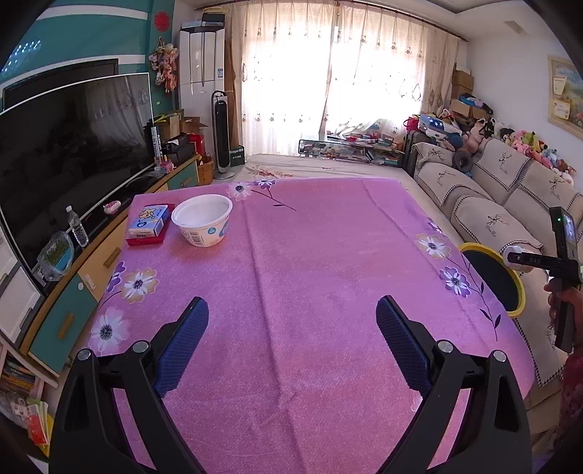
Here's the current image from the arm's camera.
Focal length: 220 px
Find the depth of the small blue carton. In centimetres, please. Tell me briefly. Estimated at 32.6 cm.
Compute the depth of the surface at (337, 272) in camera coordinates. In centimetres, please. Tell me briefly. Looks like 29.7 cm.
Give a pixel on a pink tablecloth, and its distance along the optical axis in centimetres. (309, 284), 28.0 cm
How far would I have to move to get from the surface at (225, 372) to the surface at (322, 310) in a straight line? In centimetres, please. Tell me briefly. roughly 12.8 cm
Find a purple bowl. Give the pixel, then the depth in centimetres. I don't see a purple bowl.
